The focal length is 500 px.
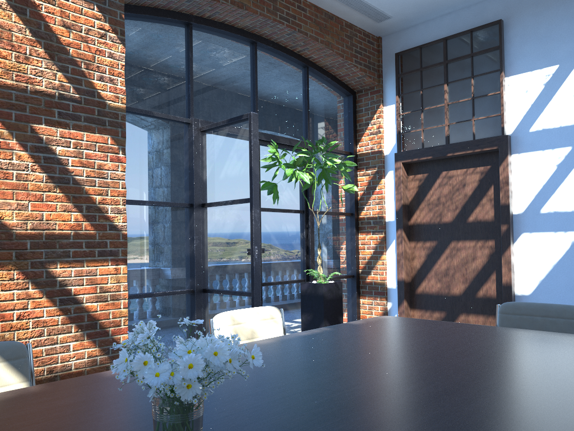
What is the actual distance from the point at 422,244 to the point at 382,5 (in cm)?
284

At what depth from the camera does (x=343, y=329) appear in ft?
9.08

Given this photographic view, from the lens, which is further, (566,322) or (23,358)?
(566,322)

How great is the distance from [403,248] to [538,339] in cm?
383

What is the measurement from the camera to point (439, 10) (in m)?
5.80

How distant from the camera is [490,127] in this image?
550 cm

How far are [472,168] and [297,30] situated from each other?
2.52 meters

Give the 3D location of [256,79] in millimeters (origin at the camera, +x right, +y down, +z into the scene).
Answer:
(-338, -1722, 5492)

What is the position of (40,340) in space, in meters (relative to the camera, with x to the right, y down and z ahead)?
(-1.68, 0.71, 3.38)

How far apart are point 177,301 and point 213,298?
339 mm

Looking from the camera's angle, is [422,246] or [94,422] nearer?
[94,422]

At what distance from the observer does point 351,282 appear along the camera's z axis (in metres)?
6.70

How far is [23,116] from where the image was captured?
3340mm

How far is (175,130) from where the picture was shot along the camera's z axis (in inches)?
188

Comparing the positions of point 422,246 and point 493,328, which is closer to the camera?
point 493,328

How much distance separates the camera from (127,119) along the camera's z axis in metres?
4.40

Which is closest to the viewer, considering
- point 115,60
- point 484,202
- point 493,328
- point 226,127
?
point 493,328

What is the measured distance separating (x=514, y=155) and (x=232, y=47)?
10.6ft

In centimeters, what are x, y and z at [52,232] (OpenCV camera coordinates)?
(-163, -2, 345)

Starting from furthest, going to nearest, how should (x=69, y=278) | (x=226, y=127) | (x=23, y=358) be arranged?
(x=226, y=127) → (x=69, y=278) → (x=23, y=358)

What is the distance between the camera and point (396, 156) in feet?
20.6

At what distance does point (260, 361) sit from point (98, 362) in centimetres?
291

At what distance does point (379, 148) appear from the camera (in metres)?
6.49
